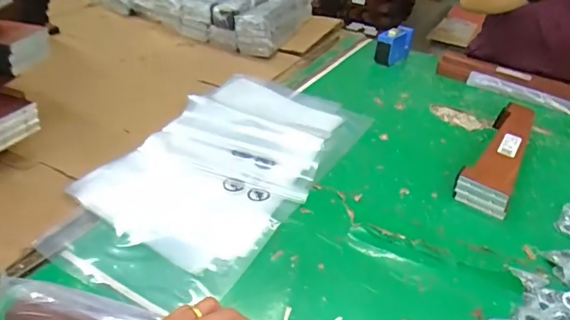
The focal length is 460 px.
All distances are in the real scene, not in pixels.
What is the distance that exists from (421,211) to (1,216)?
596mm

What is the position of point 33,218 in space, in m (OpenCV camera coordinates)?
(-0.329, 0.077, 0.597)

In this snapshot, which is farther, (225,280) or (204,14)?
(204,14)

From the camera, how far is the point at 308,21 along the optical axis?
1.22 metres

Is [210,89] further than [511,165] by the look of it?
Yes

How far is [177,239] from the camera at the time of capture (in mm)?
617

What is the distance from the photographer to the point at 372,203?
27.95 inches

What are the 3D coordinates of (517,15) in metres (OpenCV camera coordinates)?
(0.534, -0.332, 1.048)

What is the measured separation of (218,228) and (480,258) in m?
0.36

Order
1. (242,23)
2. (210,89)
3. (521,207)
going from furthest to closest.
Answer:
(242,23)
(210,89)
(521,207)

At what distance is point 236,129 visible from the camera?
0.80 meters

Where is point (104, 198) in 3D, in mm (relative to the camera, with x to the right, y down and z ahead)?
(-256, 55, 647)

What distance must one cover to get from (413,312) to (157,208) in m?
0.37

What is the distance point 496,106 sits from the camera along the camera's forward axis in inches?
39.03

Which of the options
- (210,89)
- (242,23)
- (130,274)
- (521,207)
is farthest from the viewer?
(242,23)

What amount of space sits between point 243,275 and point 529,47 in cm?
93.4

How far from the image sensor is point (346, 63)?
113.0cm

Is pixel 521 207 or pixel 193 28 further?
pixel 193 28

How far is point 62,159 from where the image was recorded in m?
0.85

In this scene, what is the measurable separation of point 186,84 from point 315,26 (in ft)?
1.42

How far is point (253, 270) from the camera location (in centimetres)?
58.1

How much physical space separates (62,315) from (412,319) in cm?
38.1

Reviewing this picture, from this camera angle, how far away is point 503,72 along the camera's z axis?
41.64 inches
